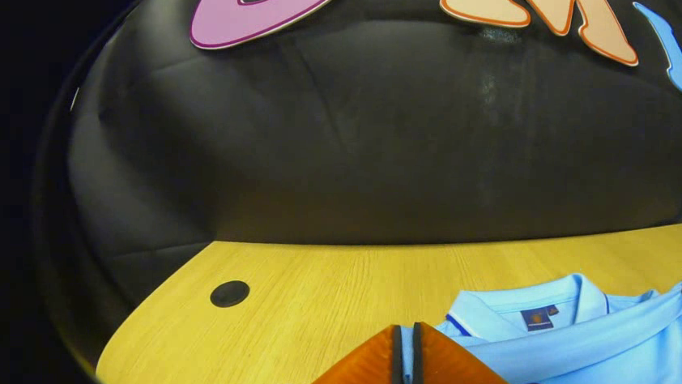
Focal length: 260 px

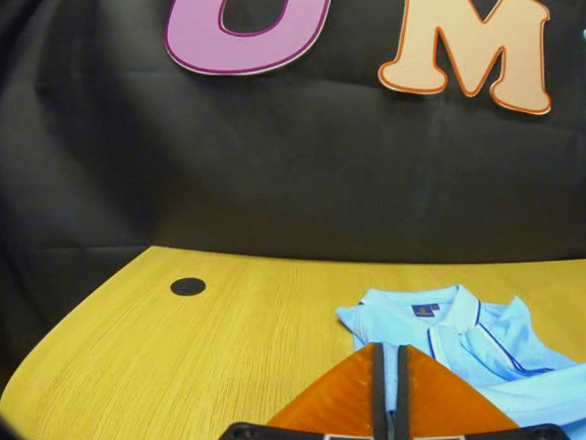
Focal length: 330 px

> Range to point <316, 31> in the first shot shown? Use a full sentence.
Point <316, 31> in the first shot shown appears at a camera distance of 26.0 cm.
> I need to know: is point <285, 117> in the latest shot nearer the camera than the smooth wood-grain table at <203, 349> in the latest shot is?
No
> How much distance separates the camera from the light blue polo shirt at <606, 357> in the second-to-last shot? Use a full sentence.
The distance from the camera to the light blue polo shirt at <606, 357> in the second-to-last shot is 6.9 cm.
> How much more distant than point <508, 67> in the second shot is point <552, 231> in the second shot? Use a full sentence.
The depth offset of point <552, 231> in the second shot relative to point <508, 67> in the second shot is 8.5 cm.
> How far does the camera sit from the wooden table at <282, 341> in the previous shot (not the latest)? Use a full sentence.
The scene depth at the wooden table at <282, 341> in the previous shot (not the latest) is 19.8 cm.
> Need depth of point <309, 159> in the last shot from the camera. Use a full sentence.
The estimated depth of point <309, 159> in the last shot from the camera is 48.9 cm.
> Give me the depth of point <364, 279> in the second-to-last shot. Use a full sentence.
Measured from the camera, point <364, 279> in the second-to-last shot is 27.7 cm away.
